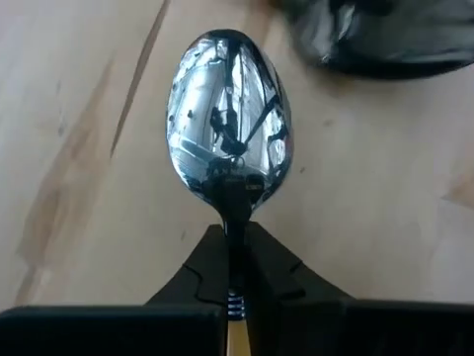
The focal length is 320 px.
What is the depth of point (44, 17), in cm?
13.1
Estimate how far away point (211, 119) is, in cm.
9.9
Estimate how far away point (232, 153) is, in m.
0.098
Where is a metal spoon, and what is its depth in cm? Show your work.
Location: (228, 114)
Opposite edges: (181, 178), (287, 168)
Apparent size = sqrt((287 - 181)^2 + (178 - 168)^2) = 106 px
Physical size ≈ 3.4 cm
Distance from the camera = focal length * physical size / apparent size = 320 * 3.4 / 106 = 10.3 cm
